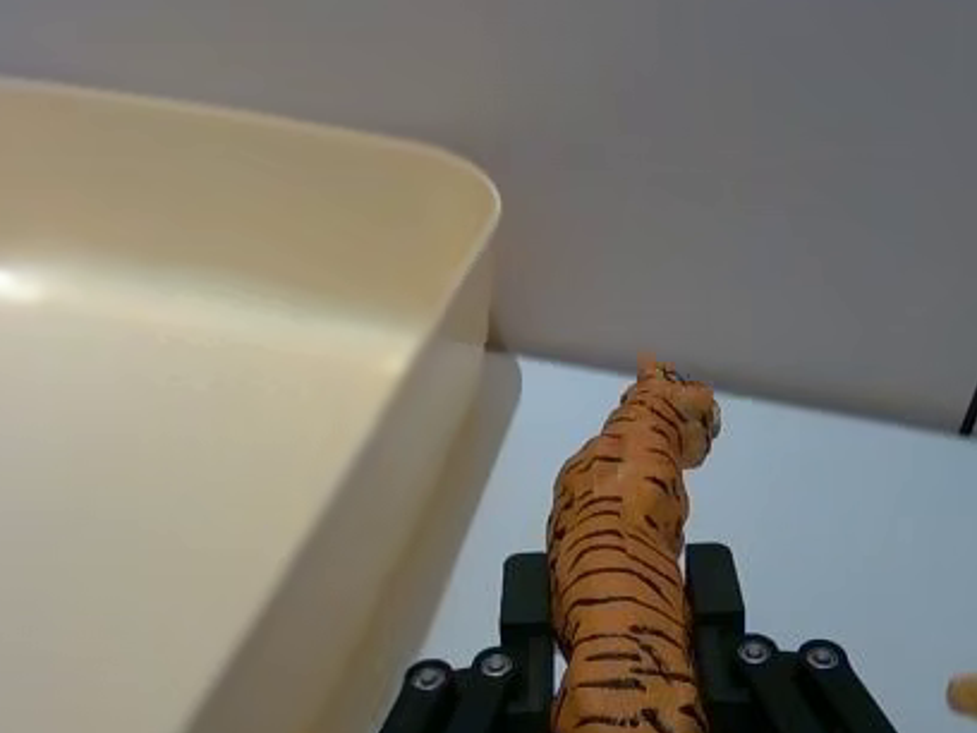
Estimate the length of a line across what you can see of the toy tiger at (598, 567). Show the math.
Real size ≈ 2.3 cm
Edge pixels: (550, 566), (684, 571)
Size in pixels = √((684 − 550)² + (571 − 566)²) = 134 px
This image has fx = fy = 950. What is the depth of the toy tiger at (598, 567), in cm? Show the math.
Depth = focal length × real size / size in pixels = 950 × 2.3 / 134 = 16.3 cm
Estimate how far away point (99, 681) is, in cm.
24.7
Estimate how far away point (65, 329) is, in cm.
35.5
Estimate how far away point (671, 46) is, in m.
0.304
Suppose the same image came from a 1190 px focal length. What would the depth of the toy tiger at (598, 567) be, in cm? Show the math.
Depth = focal length × real size / size in pixels = 1190 × 2.3 / 134 = 20.4 cm
